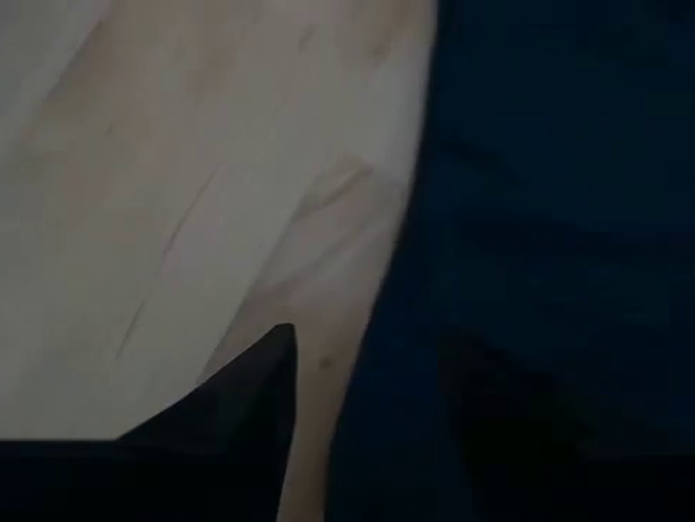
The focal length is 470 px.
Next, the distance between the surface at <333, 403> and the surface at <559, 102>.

About 4.7 inches

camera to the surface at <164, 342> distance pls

About 5.4 inches

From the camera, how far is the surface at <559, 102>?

About 6.1 inches

